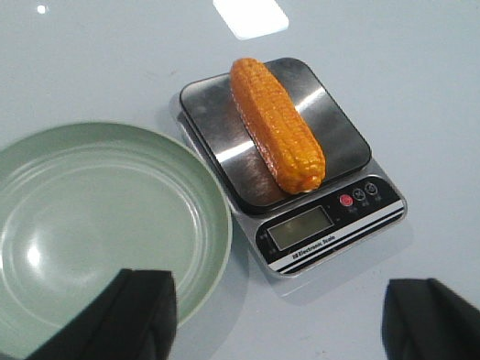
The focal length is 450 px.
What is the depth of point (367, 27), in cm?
57.0
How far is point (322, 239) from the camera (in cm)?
36.4
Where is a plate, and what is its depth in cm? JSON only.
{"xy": [95, 199], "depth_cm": 36.0}
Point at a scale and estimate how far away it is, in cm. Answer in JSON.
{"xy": [297, 231], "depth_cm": 36.3}
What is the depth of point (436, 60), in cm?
56.3
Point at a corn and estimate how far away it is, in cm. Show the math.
Pixel: (287, 144)
Endpoints: (253, 138), (297, 111)
Apparent size = √((297 - 253)² + (138 - 111)²) = 52 px
Real size ≈ 4.1 cm
Distance from the camera = focal length × real size / apparent size = 450 × 4.1 / 52 = 35.5 cm
